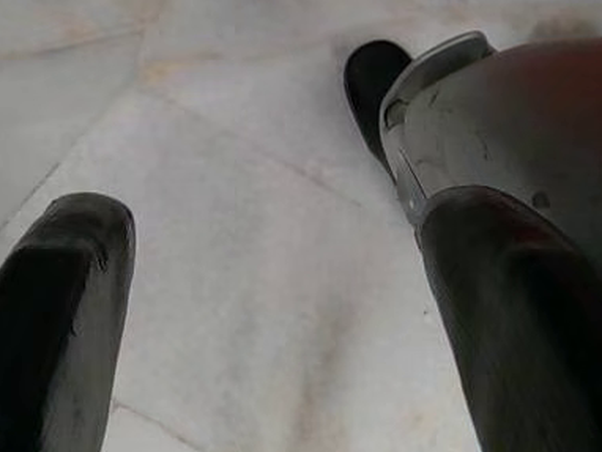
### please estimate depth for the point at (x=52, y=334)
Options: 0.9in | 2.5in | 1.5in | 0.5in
2.5in

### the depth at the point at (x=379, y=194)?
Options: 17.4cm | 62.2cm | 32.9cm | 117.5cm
62.2cm

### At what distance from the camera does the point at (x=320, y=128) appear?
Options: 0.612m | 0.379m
0.612m

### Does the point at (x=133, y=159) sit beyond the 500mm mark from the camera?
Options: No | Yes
Yes

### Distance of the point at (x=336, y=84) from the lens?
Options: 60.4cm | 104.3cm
60.4cm

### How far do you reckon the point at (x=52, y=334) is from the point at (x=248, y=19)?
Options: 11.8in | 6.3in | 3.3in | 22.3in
22.3in

